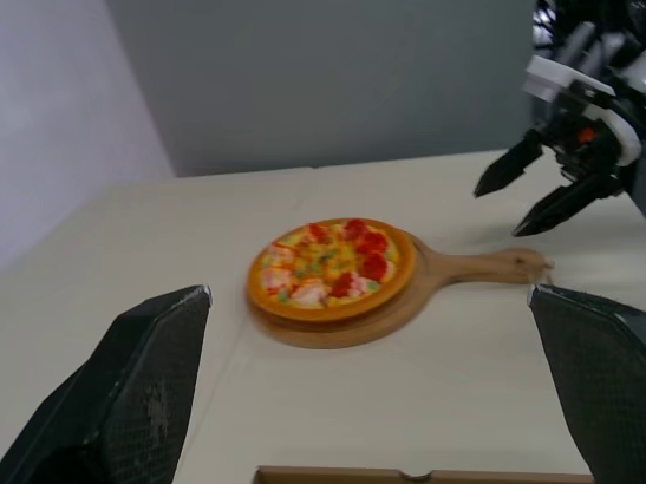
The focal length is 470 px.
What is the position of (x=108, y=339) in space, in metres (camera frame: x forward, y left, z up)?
(0.071, 0.033, -0.015)

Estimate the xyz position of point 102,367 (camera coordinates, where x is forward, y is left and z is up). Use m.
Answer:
(0.065, 0.031, -0.018)

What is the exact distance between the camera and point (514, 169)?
1.452 feet

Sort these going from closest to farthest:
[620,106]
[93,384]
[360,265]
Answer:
[93,384], [620,106], [360,265]

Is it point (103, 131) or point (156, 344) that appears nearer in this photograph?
point (156, 344)

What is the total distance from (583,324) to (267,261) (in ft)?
1.385

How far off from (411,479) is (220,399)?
0.622ft

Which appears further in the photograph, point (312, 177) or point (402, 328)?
point (312, 177)

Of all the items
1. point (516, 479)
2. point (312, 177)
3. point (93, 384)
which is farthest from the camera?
point (312, 177)

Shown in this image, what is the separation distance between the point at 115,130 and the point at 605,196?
79.4 centimetres

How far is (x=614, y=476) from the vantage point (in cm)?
7.2

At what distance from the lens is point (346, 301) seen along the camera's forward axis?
1.369 ft

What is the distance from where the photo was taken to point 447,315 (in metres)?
0.418

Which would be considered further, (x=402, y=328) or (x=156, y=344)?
(x=402, y=328)

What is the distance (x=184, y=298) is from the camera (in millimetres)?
88

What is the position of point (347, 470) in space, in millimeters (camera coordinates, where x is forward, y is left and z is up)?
(258, -14, -129)

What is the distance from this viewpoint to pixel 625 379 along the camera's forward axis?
2.72 inches

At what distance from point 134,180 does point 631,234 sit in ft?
2.660

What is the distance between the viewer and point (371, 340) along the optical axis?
409 millimetres

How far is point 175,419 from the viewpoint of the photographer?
7.9cm

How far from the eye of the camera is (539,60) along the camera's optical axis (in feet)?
1.166

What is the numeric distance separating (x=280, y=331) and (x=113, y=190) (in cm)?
56.8

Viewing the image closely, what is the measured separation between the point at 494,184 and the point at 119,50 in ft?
2.375
